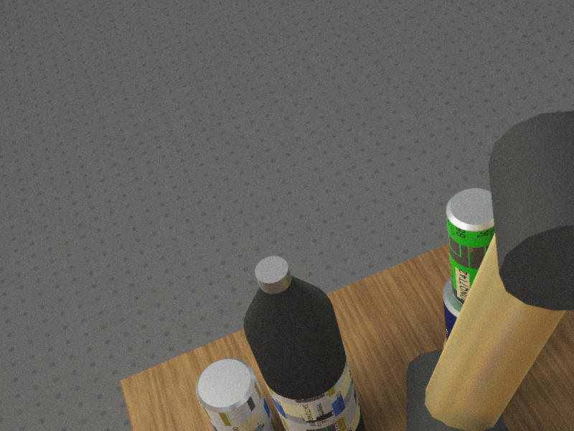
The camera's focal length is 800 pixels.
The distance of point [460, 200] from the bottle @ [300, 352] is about 20.7 centimetres.
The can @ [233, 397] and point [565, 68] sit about 192.2 centimetres from each other.
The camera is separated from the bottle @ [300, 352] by 73.4 centimetres.
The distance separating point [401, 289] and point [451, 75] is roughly 159.5 centimetres.
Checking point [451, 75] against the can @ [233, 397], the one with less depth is the can @ [233, 397].
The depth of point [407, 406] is 80.5 centimetres.
